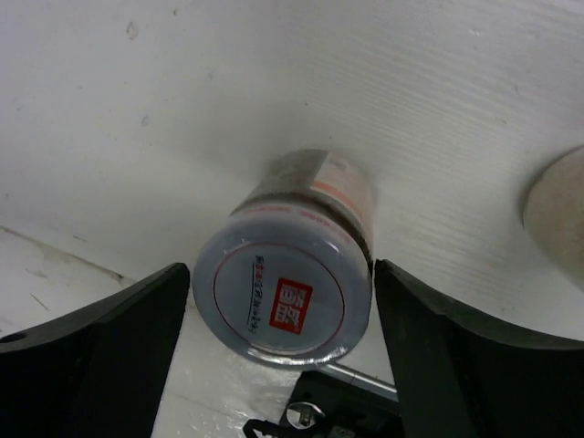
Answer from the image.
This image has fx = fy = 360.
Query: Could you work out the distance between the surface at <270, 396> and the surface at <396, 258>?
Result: 0.149 m.
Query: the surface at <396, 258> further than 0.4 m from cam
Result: No.
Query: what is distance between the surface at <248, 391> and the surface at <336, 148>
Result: 0.196 m.
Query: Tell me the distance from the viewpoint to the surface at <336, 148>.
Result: 0.188 m.
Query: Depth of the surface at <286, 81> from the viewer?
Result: 0.179 m.
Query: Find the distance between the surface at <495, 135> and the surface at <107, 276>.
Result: 0.257 m.
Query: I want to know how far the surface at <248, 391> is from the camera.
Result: 0.273 m.
